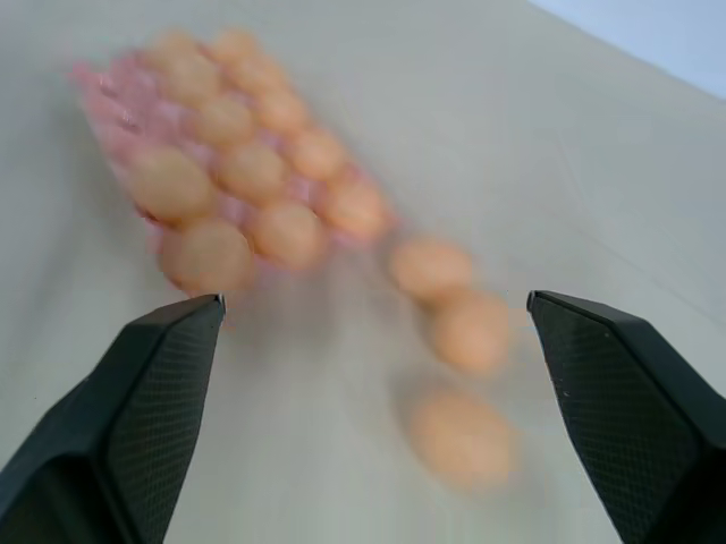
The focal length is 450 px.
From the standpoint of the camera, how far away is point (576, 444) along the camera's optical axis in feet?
0.28

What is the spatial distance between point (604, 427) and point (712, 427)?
0.02 meters

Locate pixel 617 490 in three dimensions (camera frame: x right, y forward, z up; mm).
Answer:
(41, 70, -35)

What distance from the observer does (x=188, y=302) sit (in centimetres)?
9.5

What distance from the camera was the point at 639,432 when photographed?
0.07 m

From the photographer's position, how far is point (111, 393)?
0.06m

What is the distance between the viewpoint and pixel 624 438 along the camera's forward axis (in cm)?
6.8

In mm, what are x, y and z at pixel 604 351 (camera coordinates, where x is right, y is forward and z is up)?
(41, 74, -13)

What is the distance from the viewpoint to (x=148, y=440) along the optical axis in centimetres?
6.4

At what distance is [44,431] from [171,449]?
2.0 cm

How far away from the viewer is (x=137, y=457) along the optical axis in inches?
2.42

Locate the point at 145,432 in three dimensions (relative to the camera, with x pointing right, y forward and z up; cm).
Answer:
(-3.0, 6.4, -2.3)

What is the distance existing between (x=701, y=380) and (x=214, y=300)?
0.290 feet

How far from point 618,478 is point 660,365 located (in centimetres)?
2.0

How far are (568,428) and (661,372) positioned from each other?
1.15 inches

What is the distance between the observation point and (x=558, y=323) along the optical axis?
9.1cm

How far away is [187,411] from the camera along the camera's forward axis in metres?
0.08
